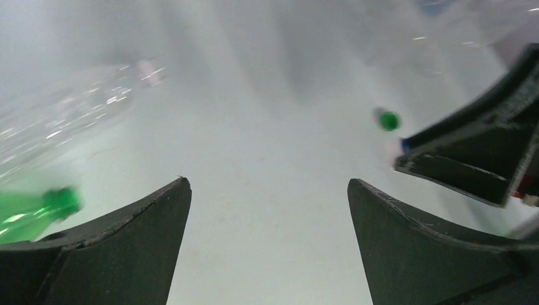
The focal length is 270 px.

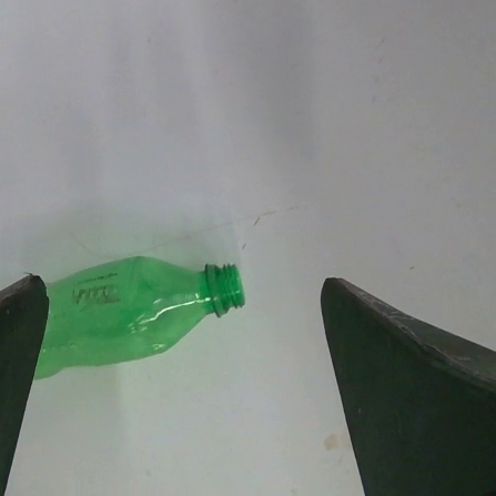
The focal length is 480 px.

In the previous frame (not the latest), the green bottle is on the left.
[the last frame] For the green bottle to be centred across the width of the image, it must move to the right.
